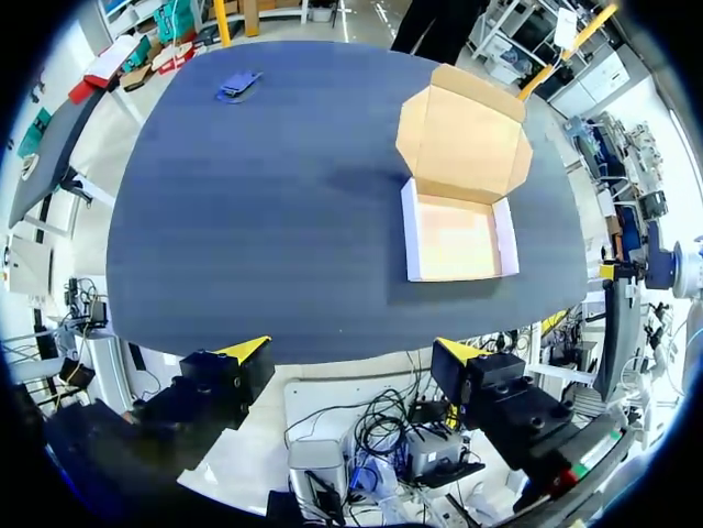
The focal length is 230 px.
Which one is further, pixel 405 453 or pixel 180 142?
pixel 405 453

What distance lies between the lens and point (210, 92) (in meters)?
0.315

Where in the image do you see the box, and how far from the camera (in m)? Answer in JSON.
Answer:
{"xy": [457, 188], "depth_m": 0.332}

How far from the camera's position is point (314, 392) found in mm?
875

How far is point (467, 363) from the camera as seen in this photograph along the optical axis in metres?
0.075

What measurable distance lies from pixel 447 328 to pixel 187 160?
502 mm

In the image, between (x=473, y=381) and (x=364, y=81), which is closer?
(x=473, y=381)

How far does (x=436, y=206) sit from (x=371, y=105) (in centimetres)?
22.7

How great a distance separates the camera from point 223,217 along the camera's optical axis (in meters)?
0.289

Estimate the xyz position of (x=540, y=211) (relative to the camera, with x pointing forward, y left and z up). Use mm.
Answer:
(413, -448, 112)

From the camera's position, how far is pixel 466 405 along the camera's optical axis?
6.9cm

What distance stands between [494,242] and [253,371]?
0.413 metres

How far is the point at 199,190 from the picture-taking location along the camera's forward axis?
287 mm

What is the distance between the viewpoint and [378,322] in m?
0.306

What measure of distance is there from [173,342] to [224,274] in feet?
0.456

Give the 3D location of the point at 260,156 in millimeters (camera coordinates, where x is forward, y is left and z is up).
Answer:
(313, 142, 156)

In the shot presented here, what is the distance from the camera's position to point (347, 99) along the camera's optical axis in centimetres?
36.0

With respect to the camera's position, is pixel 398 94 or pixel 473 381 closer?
pixel 473 381
